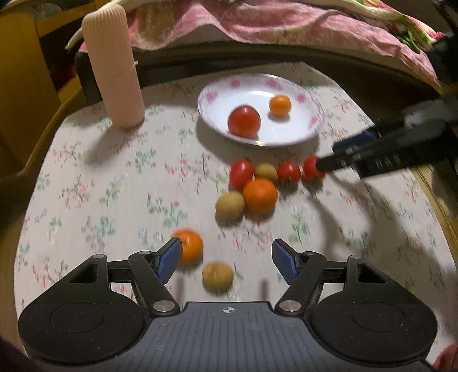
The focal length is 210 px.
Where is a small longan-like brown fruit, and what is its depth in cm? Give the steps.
Pixel: (218, 276)
Edges: (202, 278), (234, 278)
Size in pixels = 234 - 202 = 32 px
True size ≈ 2.7 cm
Depth = focal length * true size / size in pixels = 210 * 2.7 / 32 = 17.7 cm
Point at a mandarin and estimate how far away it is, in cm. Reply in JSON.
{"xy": [189, 245], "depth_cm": 17.9}
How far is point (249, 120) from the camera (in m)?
0.25
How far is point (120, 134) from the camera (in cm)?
28.8
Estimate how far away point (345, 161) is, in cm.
17.6
